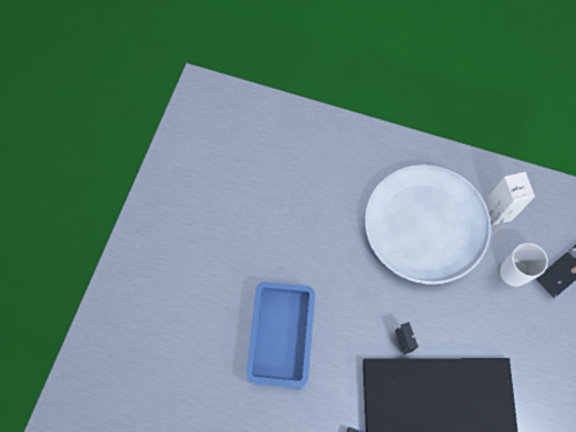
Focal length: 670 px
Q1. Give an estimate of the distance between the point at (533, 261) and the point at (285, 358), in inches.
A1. 15.9 in

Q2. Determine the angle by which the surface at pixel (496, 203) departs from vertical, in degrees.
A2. 0°

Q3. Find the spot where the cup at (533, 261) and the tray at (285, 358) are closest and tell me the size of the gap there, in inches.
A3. 11.4 in

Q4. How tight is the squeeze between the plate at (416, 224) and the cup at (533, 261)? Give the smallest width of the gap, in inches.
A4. 1.2 in

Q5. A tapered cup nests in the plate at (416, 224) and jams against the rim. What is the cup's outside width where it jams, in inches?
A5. 7.5 in

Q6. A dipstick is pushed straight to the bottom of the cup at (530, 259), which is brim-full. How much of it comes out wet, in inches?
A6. 2.7 in

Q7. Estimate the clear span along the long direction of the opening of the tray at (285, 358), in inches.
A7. 5.2 in

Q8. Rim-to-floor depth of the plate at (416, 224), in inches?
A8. 0.8 in

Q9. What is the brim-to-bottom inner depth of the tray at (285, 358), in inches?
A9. 0.8 in

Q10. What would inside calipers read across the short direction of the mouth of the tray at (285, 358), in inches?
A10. 2.9 in

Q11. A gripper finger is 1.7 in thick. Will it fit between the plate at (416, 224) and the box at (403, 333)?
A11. yes

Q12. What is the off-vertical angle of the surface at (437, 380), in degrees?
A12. 90°

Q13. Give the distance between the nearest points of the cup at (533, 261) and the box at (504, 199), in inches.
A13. 2.2 in

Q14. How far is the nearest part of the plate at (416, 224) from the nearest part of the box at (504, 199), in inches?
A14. 0.3 in

